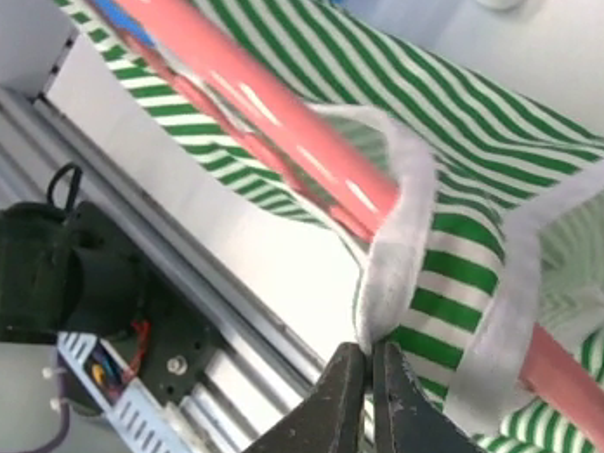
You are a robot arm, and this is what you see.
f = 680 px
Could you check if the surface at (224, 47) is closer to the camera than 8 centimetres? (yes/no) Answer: no
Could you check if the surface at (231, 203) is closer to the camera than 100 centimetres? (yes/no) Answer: yes
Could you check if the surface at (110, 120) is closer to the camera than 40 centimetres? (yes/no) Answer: no
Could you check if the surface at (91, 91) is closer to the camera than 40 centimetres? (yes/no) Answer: no
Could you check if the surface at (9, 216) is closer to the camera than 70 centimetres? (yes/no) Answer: yes
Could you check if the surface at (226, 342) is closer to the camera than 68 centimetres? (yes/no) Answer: yes
